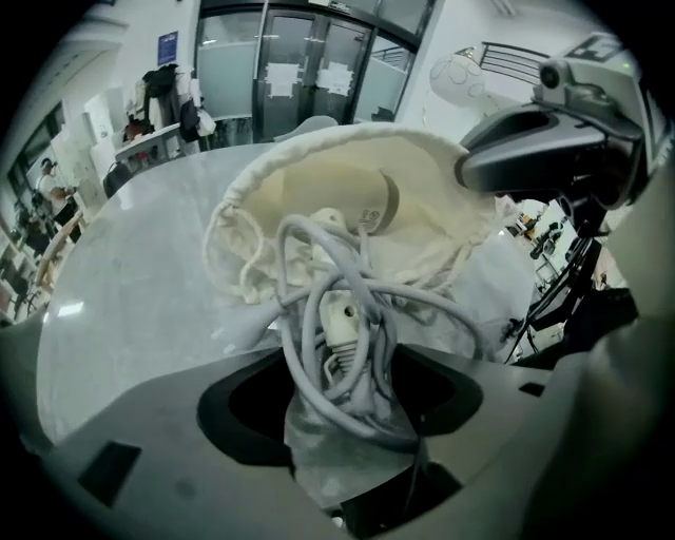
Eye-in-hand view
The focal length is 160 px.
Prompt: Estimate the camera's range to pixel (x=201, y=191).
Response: 0.7 ft

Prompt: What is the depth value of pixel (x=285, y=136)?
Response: 2.9 ft

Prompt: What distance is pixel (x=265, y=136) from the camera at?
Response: 6.8 ft

